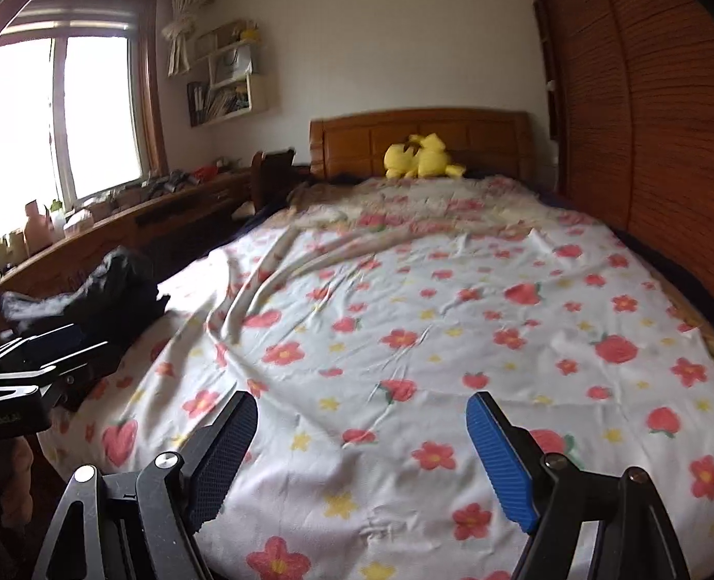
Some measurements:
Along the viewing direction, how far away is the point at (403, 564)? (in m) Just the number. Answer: 0.18
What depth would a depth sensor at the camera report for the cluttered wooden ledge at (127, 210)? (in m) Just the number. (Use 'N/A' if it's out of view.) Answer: 1.14
